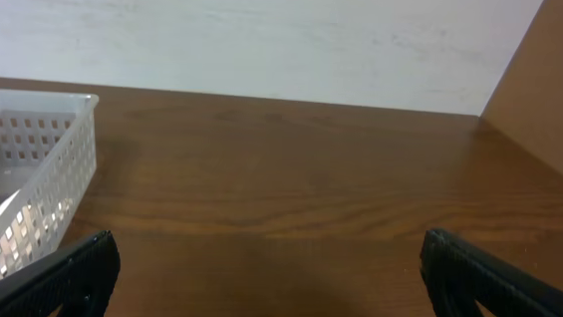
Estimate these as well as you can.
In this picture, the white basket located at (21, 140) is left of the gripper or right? I'd say left.
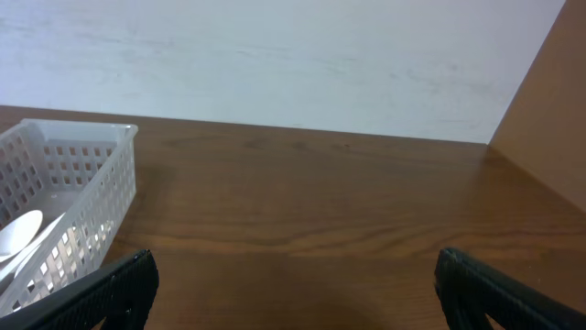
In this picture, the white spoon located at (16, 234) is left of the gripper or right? I'd say left.
